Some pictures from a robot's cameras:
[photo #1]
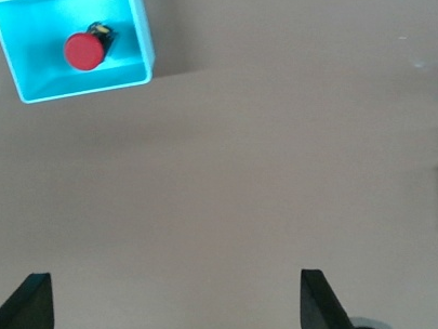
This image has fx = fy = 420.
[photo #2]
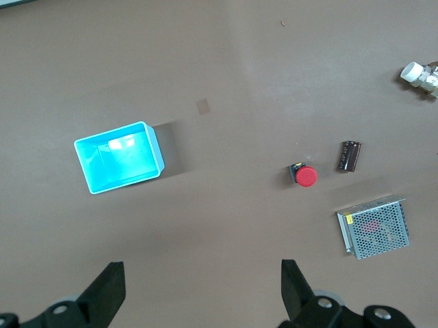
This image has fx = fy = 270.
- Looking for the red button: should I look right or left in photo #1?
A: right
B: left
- B
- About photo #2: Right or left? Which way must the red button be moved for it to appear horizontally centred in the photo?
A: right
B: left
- B
